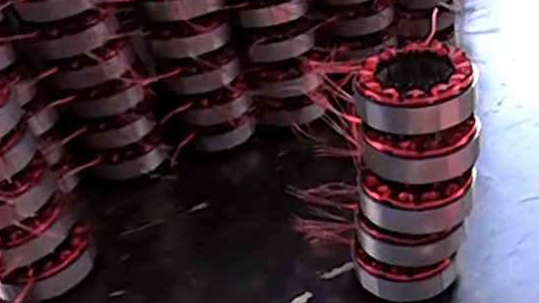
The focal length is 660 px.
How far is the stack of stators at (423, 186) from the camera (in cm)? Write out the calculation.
Edges: (417, 41), (415, 302)
Physical size ≈ 20.4 cm
Size in the image = √((417 - 415)² + (302 - 41)²) = 261 px
Distance = focal length × physical size / size in the image = 660 × 20.4 / 261 = 51.6 cm
